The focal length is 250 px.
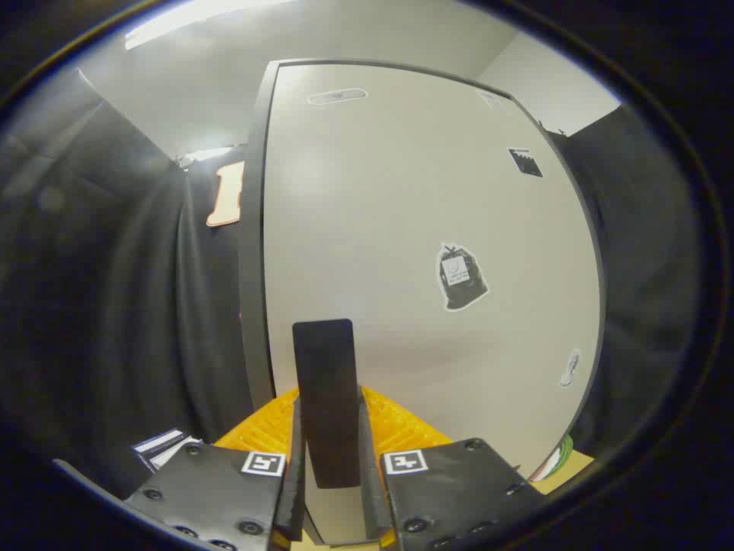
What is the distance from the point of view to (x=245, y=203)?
16.0 centimetres

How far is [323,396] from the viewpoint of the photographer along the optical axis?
0.329ft

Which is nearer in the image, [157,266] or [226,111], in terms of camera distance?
[157,266]

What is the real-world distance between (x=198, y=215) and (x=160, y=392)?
804 millimetres

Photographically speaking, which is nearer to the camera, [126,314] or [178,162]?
[126,314]

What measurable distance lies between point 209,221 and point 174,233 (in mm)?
164

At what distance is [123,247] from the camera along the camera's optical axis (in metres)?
0.539

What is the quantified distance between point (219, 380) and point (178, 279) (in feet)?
1.517

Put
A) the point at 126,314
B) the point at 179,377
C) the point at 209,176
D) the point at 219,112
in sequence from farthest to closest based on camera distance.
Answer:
the point at 219,112 > the point at 209,176 > the point at 179,377 > the point at 126,314

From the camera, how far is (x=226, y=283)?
2.551 ft

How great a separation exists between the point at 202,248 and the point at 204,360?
48.4 centimetres

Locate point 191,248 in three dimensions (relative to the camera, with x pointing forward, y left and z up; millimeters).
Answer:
(779, 659, 128)

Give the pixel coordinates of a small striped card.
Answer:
(164, 445)

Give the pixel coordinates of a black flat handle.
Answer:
(324, 360)

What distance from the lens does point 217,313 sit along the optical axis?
0.754 m

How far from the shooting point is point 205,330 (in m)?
0.736

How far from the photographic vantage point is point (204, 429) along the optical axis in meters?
0.634

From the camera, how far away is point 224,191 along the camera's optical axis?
0.830m

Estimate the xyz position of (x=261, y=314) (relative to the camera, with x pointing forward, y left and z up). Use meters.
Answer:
(0.154, 0.069, -0.030)
